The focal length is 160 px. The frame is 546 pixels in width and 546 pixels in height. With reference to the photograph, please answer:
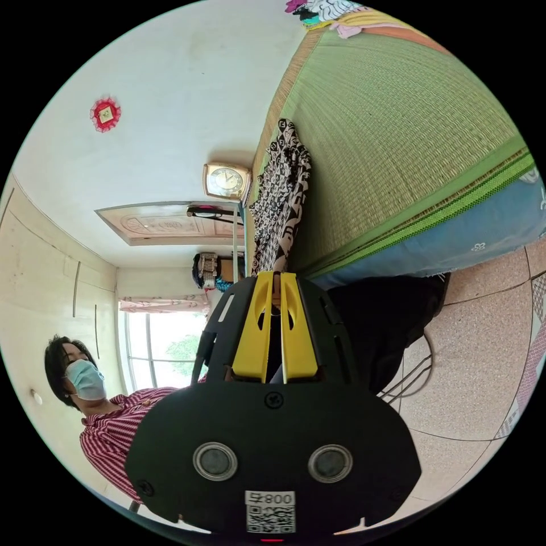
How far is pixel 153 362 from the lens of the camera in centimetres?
266.8

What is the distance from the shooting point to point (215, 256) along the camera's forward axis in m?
2.641

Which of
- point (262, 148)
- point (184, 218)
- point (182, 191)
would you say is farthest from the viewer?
point (184, 218)

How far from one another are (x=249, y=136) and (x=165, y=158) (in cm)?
69.2

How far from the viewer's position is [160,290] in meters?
2.860

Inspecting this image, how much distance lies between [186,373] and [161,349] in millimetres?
784

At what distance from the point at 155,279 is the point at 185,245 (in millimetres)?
1372

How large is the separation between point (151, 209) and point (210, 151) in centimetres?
103.6

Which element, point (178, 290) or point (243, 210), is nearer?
point (243, 210)

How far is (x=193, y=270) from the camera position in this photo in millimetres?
2453

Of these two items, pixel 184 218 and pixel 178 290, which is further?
pixel 178 290

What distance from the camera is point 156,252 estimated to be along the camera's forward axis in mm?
2344

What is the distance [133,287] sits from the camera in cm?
263.7

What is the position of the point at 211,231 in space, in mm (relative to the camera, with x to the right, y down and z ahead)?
(-945, -668, 2181)

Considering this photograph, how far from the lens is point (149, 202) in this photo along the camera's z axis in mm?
1264

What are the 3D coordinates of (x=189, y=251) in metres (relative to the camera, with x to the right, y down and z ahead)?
(-1.490, -0.441, 2.513)

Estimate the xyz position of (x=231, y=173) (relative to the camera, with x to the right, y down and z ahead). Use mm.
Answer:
(-361, -841, 1114)

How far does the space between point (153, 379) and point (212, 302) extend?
2.455 m

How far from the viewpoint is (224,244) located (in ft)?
8.183

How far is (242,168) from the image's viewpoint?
1075 mm

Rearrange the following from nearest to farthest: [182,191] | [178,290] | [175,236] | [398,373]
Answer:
[398,373] < [182,191] < [175,236] < [178,290]

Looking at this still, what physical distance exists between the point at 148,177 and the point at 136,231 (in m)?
1.185

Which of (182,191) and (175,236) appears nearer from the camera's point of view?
(182,191)
